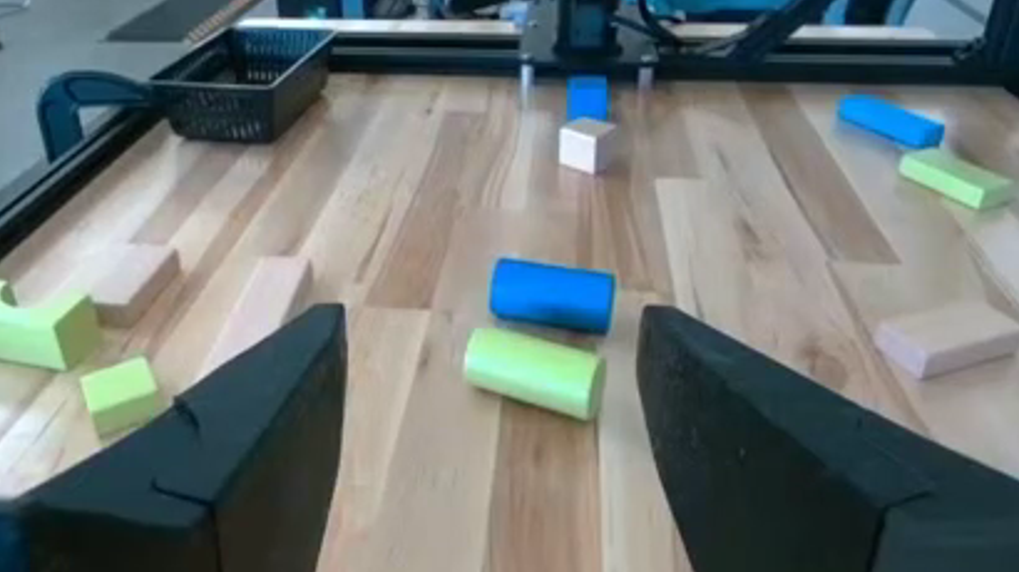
<question>What's the biggest dimension of the light green cylinder at pixel (545, 374)?
(A) 4.5 cm
(B) 6.4 cm
(C) 3.1 cm
(D) 2.1 cm</question>
<answer>B</answer>
<question>Would the light green cylinder at pixel (545, 374) go between two walls 4.2 cm apart?
(A) No
(B) Yes</question>
<answer>B</answer>
